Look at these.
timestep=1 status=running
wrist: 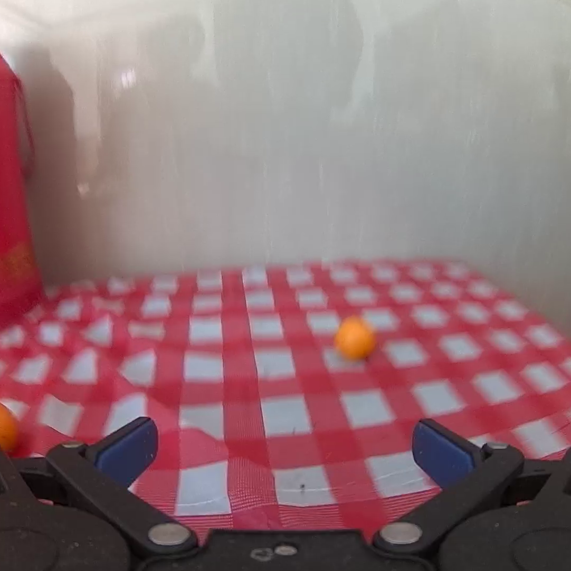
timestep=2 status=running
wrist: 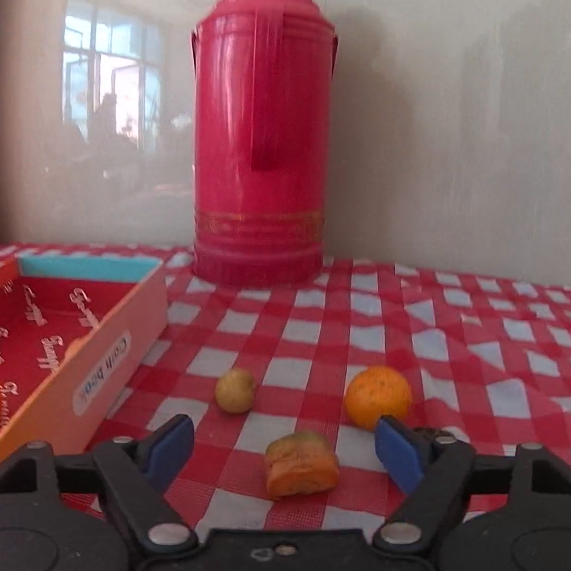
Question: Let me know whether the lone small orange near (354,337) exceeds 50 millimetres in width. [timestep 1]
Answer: No

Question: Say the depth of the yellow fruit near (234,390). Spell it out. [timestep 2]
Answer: Two hundred twenty-five millimetres

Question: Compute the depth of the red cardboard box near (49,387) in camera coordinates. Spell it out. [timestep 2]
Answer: One hundred fifty-seven millimetres

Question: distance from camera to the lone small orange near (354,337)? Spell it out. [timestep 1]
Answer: Three hundred seven millimetres

